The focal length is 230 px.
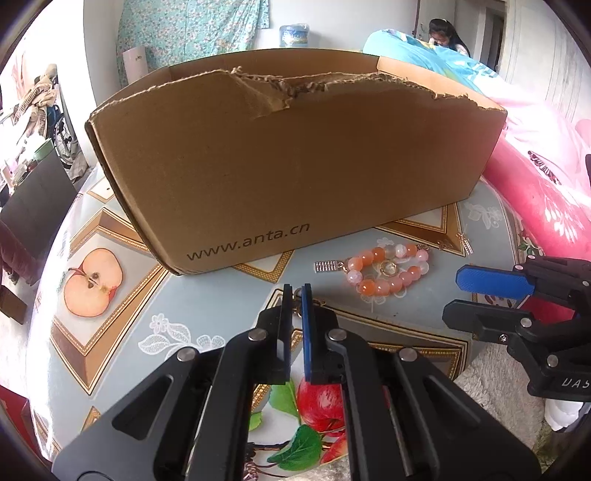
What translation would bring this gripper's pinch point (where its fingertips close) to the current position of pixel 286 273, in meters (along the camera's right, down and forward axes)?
(-0.006, -0.011, 0.011)

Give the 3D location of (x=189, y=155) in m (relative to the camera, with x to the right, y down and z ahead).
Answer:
(-0.042, -0.031, 0.078)

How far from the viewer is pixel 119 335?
0.337ft

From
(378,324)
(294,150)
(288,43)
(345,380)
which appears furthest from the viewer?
(288,43)

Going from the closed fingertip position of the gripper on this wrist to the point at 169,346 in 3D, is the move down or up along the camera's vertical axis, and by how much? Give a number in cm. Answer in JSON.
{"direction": "down", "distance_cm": 3.0}

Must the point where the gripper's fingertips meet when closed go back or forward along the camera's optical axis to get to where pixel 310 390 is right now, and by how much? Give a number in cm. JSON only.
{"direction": "back", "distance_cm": 3.5}

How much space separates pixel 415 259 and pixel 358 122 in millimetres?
107

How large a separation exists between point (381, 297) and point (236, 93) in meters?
0.13

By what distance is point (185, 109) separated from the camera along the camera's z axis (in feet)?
0.21

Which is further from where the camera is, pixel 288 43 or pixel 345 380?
pixel 288 43

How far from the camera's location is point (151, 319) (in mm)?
115

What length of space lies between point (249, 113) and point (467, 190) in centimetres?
22.9

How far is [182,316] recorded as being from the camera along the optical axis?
4.69 inches

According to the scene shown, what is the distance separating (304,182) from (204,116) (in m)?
0.06

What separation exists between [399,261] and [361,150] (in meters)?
0.09

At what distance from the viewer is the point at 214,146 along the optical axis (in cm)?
7.9

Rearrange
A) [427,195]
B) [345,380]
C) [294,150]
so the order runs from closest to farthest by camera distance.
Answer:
[345,380], [294,150], [427,195]

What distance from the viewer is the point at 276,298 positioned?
131 mm

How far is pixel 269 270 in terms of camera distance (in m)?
0.14

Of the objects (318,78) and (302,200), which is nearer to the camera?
(318,78)

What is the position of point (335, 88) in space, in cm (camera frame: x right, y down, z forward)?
(1.5, -5.8, 7.5)

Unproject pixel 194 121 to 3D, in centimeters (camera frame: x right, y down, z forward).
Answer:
(-3.7, -4.1, 6.8)

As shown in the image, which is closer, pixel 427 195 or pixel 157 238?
pixel 157 238

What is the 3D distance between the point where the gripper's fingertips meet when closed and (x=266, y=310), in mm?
34

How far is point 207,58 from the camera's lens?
7.51 inches

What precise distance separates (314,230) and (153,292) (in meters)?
0.12

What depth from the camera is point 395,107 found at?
89 mm
